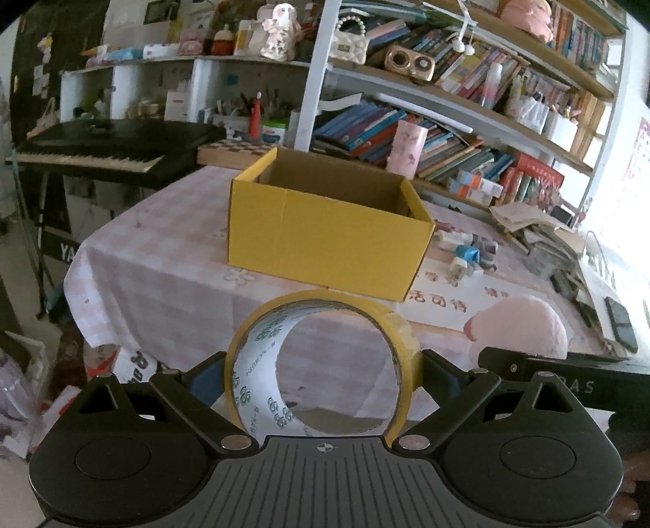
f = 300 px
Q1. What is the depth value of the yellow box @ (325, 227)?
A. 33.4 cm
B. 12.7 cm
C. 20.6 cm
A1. A

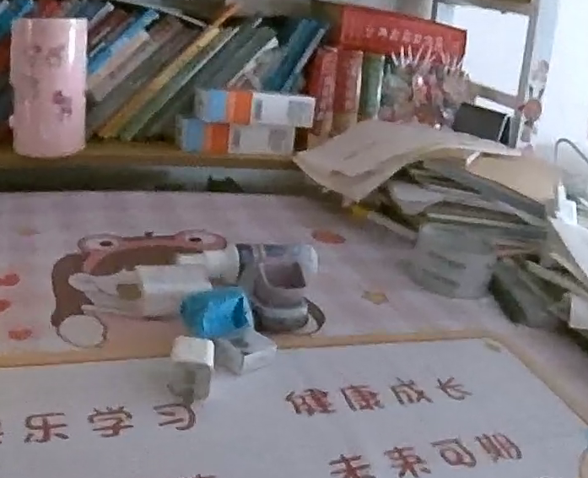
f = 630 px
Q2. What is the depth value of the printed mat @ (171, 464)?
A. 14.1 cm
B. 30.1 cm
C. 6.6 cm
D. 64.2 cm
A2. B

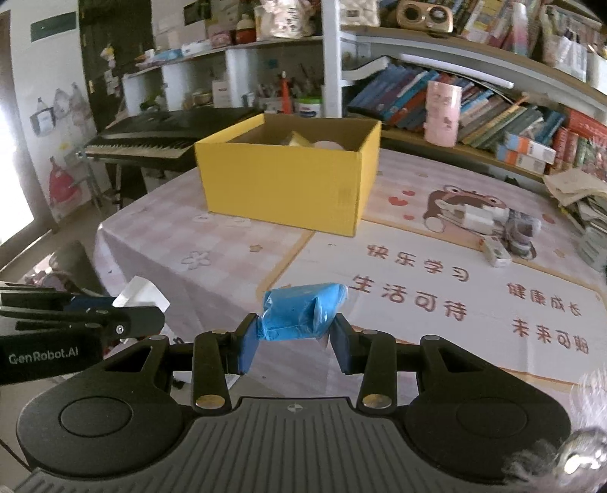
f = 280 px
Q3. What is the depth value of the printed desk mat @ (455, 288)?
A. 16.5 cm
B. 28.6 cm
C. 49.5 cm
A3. B

